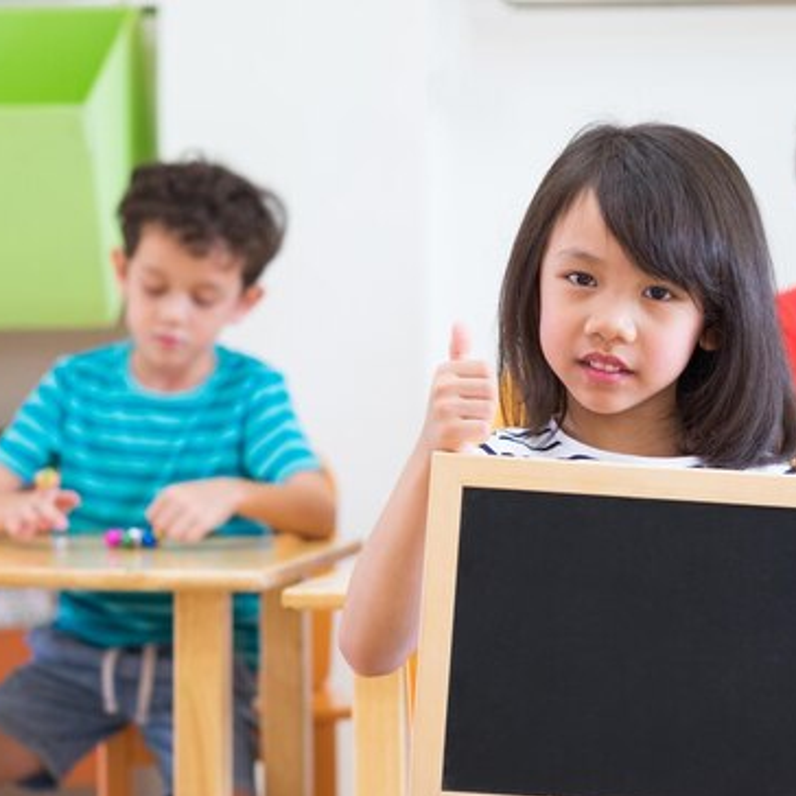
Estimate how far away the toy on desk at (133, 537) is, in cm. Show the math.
Endpoints: (102, 538), (156, 538)
Physical size ≈ 6.4 cm
Apparent size = 156 − 102 = 54 px
Focal length ≈ 1830 px
Distance = focal length × physical size / apparent size = 1830 × 6.4 / 54 = 216.9 cm
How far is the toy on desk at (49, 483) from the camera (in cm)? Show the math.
Endpoints: (48, 466), (55, 543)
Physical size ≈ 9.5 cm
Apparent size = √((55 − 48)² + (543 − 466)²) = 77 px
Distance = focal length × physical size / apparent size = 1830 × 9.5 / 77 = 225.8 cm
